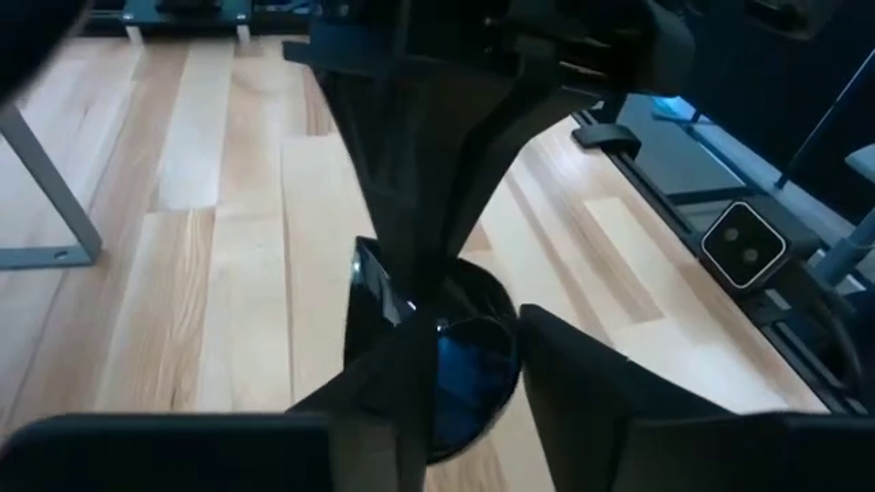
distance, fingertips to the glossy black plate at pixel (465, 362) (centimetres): 1.0
